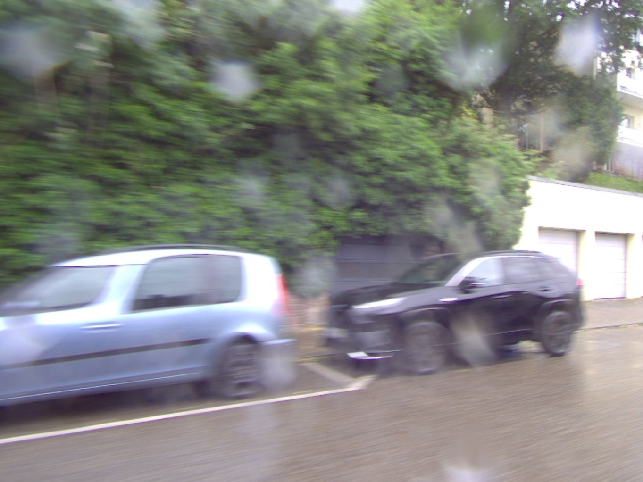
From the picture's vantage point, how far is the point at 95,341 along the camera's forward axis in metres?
4.55

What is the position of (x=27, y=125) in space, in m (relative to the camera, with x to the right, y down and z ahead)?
(-4.53, -1.71, 7.60)

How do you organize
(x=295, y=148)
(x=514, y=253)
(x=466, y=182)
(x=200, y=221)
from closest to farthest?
1. (x=200, y=221)
2. (x=295, y=148)
3. (x=466, y=182)
4. (x=514, y=253)

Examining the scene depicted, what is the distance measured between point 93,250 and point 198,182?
7.06 ft

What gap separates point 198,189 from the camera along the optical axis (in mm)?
9172

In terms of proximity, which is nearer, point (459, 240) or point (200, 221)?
point (200, 221)

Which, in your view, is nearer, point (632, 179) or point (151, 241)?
point (151, 241)

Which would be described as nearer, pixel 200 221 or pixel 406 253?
pixel 200 221

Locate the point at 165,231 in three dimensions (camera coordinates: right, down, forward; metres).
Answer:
(-2.88, -0.16, 8.89)

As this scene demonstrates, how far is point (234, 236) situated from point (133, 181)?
206cm

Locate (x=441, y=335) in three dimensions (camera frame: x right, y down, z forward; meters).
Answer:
(1.65, 1.25, 6.26)

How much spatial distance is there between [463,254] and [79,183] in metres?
8.68

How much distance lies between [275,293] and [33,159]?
5077 millimetres

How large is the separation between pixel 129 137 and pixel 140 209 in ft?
3.92

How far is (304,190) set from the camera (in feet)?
31.9

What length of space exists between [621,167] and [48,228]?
36.0 meters

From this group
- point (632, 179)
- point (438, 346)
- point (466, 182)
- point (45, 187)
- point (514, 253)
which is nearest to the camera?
point (438, 346)

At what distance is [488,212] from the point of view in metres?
11.3

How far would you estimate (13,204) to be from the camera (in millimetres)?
7857

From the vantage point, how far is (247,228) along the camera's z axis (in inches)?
380

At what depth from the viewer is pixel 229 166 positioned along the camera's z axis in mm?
9314

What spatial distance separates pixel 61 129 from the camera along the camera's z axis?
25.6 ft

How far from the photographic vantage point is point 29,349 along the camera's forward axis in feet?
14.1
